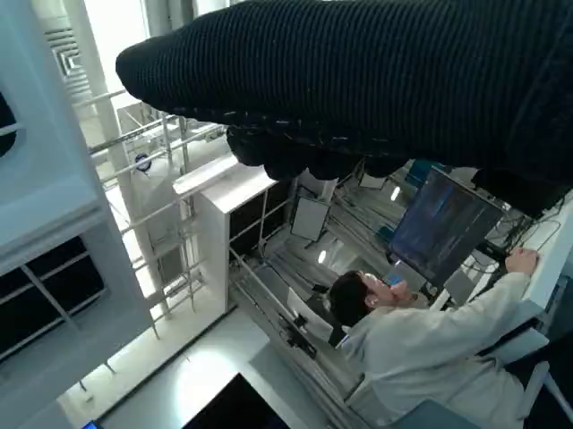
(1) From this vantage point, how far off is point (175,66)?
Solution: 3.4 inches
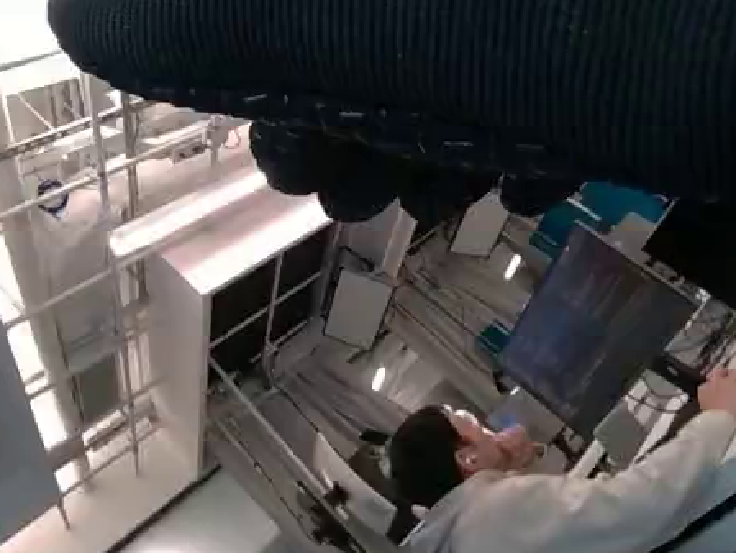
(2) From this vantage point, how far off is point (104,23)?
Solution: 3.3 inches
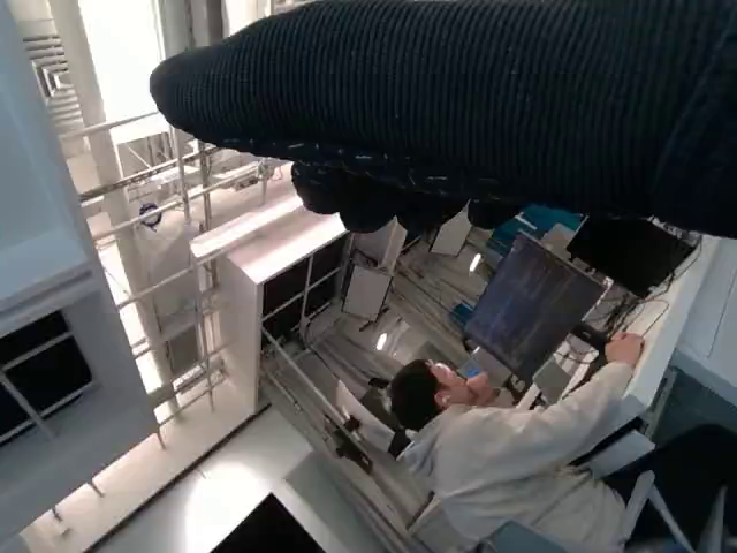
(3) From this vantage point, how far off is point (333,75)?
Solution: 2.7 inches
